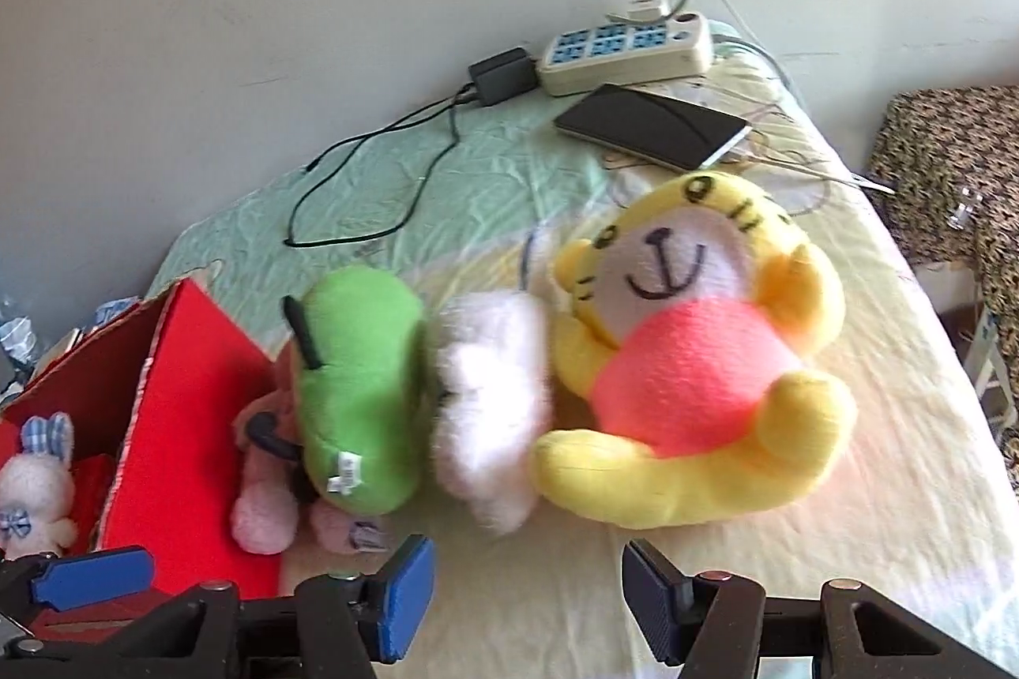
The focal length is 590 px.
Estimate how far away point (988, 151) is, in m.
0.46
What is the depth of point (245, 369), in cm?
35.5
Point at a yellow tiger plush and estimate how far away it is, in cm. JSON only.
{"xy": [696, 374], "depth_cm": 22.2}
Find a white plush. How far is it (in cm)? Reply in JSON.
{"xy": [490, 406], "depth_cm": 24.5}
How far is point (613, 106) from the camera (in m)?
0.46
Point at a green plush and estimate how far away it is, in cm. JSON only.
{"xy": [360, 406], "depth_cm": 26.9}
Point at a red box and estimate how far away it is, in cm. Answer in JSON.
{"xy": [190, 414], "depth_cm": 29.3}
